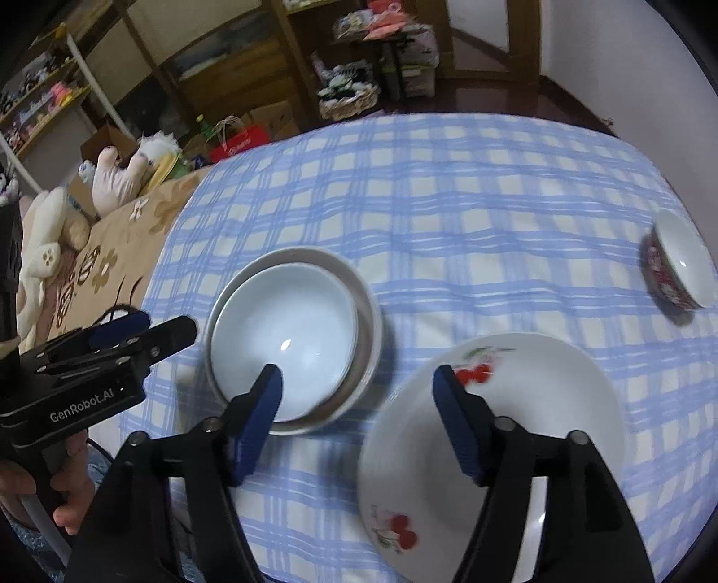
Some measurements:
* **the spot at pixel column 240, row 242 distance from viewpoint:** 31.8 centimeters
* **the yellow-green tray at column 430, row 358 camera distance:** no yellow-green tray in this image
* **the spot at pixel column 477, row 132 to the spot at pixel column 183, row 418 straight line:** 50.3 centimeters
* **range to the white bowl at column 284, row 332:** 21.7 centimeters
* **pixel of the larger bowl:** column 366, row 314
* **cherry plate pixel:** column 530, row 403
* **checked tablecloth (x, y):** column 448, row 202
